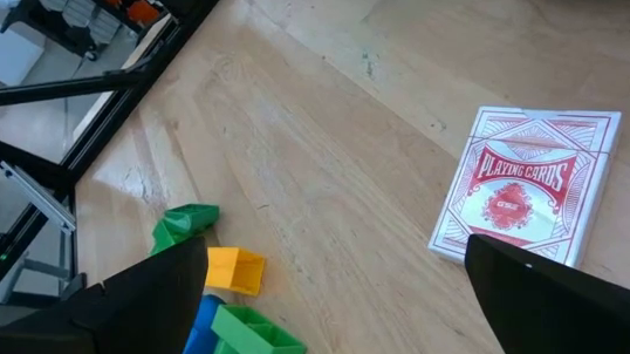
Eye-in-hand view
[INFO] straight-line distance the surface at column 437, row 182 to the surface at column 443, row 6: 0.15 meters
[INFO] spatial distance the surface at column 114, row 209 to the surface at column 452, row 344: 0.47 meters
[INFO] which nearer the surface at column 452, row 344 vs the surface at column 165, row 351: The surface at column 165, row 351
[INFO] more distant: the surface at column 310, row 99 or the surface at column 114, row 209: The surface at column 114, row 209
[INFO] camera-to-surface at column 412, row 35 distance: 0.31 meters
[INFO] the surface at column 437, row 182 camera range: 0.24 meters
